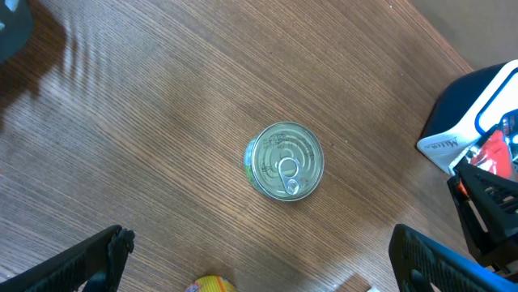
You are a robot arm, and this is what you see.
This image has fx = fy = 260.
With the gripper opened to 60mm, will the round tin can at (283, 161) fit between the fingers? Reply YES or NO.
NO
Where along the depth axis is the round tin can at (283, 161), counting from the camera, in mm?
The round tin can at (283, 161) sits about 251mm away.
